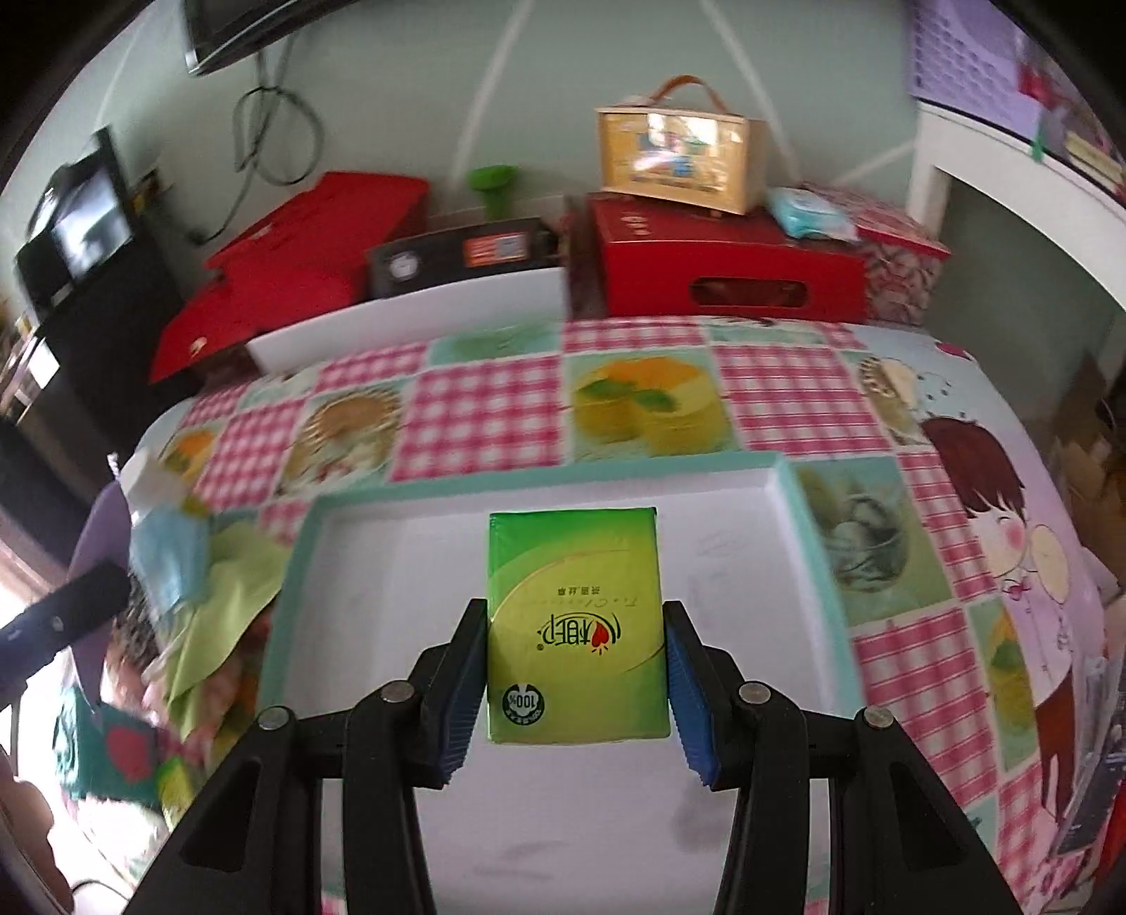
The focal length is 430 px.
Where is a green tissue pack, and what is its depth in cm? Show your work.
Position in the image: (576, 630)
Edge pixels: (488, 629), (662, 624)
Size in the image = √((662 − 488)² + (629 − 624)²) = 174 px
Physical size ≈ 4.4 cm
Depth = focal length × physical size ÷ size in the image = 430 × 4.4 ÷ 174 = 10.9 cm
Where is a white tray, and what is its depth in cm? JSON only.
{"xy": [607, 827], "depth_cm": 15.1}
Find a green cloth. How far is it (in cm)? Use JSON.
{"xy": [248, 564], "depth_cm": 23.4}
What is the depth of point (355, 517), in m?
0.26
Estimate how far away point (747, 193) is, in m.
0.40
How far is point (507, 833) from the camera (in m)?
0.15
